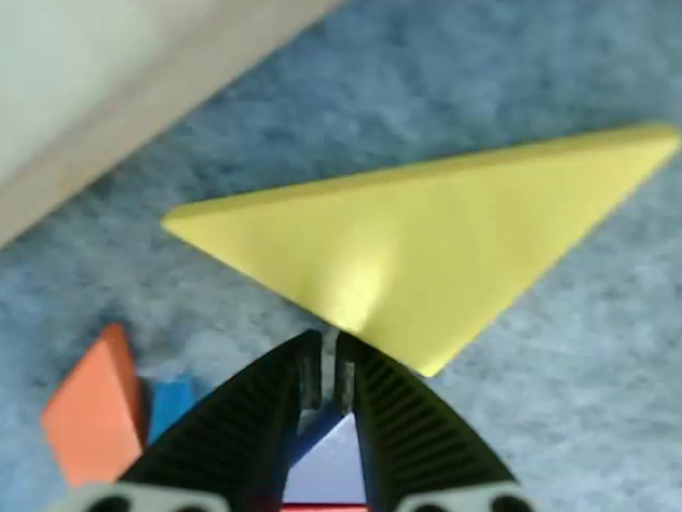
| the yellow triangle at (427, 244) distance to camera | 9.6 cm |
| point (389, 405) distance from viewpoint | 9.6 cm |
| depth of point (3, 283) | 12.4 cm |
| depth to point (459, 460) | 8.3 cm |
